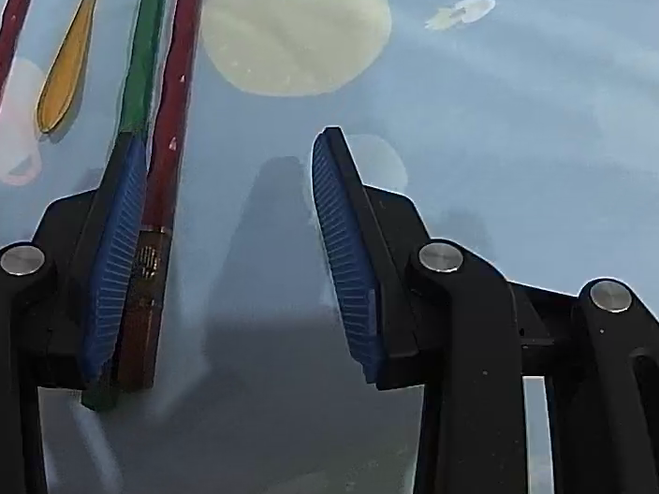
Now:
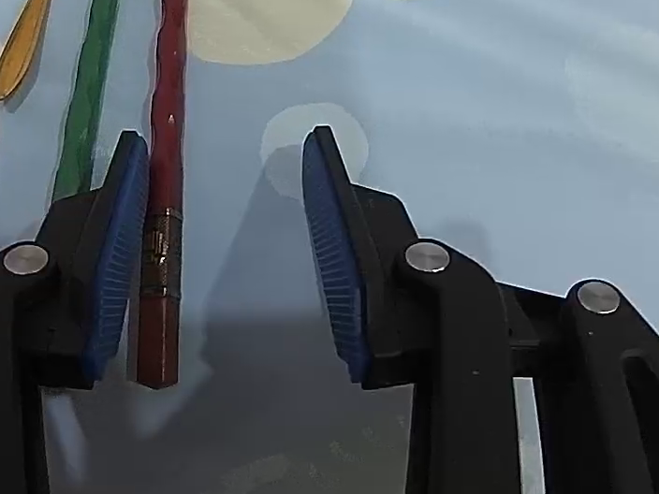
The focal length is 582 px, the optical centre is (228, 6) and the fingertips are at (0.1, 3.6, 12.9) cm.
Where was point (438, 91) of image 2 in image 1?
[473, 121]
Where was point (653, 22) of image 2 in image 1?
out of view
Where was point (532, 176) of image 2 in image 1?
[561, 203]
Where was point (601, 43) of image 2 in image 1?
[628, 70]
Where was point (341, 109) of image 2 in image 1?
[379, 139]
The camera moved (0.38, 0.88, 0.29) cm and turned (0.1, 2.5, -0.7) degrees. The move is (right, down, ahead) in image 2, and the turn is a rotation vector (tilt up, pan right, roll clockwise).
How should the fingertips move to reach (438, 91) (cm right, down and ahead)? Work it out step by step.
Same point in image 1: (473, 121)
Lens distortion: too large to triangulate
Depth by eye ≈ 13.1 cm
Right of the camera ≈ 5.0 cm
Down from the camera ≈ 2.0 cm
Offset = (right, down, depth) - fingertips = (5.0, 2.0, 13.1) - (0.1, 3.6, 12.9) = (4.9, -1.6, 0.2) cm
Between the fingers? maybe
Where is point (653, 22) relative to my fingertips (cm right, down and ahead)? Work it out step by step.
Same point in image 1: out of view, so can't triangulate
Depth by eye ≈ 12.7 cm
Right of the camera ≈ 11.6 cm
Down from the camera ≈ 0.4 cm
Offset = (right, down, depth) - fingertips = (11.6, 0.4, 12.7) - (0.1, 3.6, 12.9) = (11.5, -3.2, -0.2) cm
Between the fingers? no
